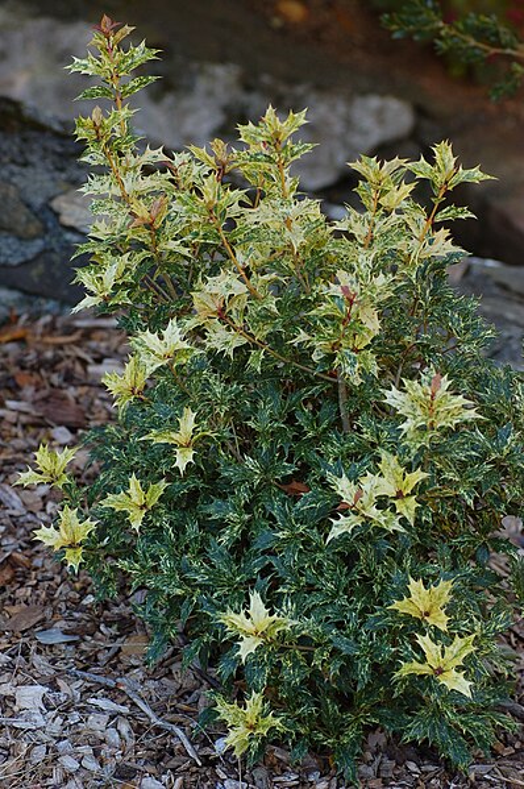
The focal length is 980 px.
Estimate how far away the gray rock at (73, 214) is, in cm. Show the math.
Opposite edges: (78, 189), (78, 232)
Real size ≈ 17.8 cm
Size in the image = 232 − 189 = 43 px
Distance = focal length × real size / size in the image = 980 × 17.8 / 43 = 405.7 cm
